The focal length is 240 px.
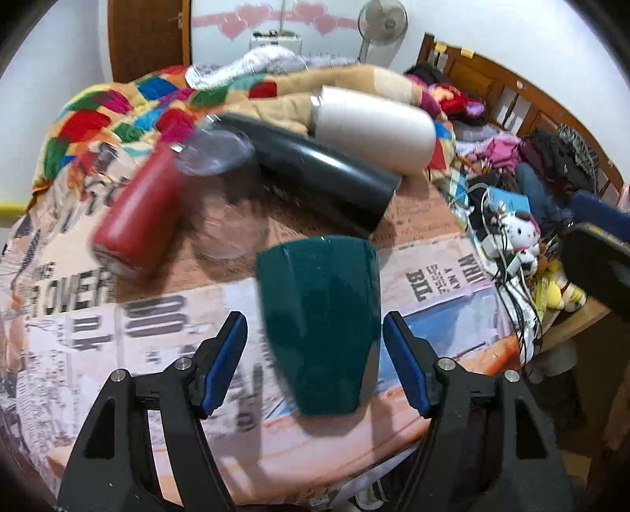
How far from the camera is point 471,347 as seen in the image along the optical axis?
0.168 m

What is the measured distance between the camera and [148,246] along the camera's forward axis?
14.4 centimetres

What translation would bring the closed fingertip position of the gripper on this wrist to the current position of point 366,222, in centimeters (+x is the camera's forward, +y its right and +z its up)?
(4.6, 3.8, 5.8)

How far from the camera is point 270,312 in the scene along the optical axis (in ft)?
0.332

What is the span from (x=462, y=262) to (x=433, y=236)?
41 mm

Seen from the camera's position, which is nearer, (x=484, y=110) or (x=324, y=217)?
(x=324, y=217)

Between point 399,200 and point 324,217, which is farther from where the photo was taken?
point 399,200

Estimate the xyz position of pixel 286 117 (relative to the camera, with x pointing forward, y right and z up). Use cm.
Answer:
(50.9, -7.0, 32.4)

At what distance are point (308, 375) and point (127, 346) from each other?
0.486 feet

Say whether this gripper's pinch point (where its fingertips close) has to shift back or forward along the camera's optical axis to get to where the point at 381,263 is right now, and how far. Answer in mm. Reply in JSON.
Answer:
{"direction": "forward", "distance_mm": 73}

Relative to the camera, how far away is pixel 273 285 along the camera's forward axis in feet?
0.327

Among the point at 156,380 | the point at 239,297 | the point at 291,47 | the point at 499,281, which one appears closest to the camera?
the point at 156,380

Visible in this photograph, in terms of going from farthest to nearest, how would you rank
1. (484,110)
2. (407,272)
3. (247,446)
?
(484,110), (407,272), (247,446)

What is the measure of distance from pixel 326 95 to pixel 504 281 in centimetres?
47.9

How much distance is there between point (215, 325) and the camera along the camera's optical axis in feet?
0.519

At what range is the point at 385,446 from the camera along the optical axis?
4.85 inches

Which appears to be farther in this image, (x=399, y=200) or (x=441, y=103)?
(x=441, y=103)

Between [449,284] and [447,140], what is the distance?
1.800 ft

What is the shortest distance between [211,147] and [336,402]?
0.545 feet

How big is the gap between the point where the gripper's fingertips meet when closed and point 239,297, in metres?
0.070

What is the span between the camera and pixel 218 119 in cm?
19.9

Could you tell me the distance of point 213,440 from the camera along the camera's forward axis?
11.3 cm

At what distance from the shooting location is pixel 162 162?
0.161 metres

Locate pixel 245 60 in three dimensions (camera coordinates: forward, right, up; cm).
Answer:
(66.7, -26.1, 72.6)

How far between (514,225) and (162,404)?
0.707m

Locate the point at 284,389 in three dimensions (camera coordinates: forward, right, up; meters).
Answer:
(0.141, -0.020, -0.089)

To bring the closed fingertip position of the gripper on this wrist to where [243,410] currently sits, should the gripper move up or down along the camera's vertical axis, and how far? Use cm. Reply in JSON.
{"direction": "down", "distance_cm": 6.7}
